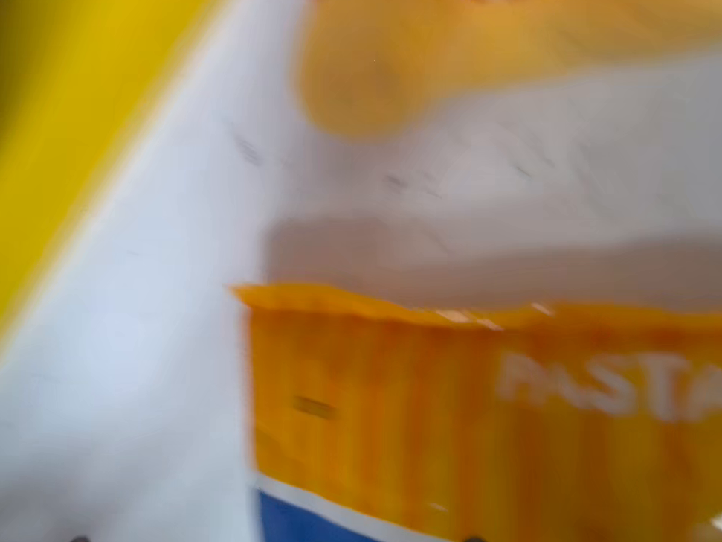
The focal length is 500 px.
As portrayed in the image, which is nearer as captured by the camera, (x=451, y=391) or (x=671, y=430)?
(x=671, y=430)

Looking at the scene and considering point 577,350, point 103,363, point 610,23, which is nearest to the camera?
point 610,23

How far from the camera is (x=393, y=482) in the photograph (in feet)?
0.422

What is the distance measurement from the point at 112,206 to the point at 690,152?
0.205m

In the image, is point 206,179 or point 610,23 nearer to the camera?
point 610,23

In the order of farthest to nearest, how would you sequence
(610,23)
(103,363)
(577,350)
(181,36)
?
(103,363) → (181,36) → (577,350) → (610,23)

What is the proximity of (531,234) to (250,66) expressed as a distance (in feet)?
0.376

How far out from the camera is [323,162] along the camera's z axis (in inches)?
6.93

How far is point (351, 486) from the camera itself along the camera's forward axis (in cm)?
13.5

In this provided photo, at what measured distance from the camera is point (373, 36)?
0.336 ft

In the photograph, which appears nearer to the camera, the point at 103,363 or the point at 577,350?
the point at 577,350

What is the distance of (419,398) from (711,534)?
2.27 inches

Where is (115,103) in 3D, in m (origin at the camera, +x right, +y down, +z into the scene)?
(-0.104, -0.066, 0.198)

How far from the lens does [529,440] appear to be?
11.7cm

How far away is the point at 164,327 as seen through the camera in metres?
0.201

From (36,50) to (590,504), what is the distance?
266mm

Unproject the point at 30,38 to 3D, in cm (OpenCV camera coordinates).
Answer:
(-15.7, -10.4, 21.7)

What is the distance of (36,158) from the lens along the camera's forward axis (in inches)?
8.53

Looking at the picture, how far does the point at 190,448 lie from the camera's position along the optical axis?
19.6 cm

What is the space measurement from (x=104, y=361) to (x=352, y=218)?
0.133 meters

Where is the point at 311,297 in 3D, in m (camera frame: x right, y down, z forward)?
(-0.016, 0.008, 0.154)

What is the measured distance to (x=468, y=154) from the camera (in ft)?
0.521

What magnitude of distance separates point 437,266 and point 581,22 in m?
0.075
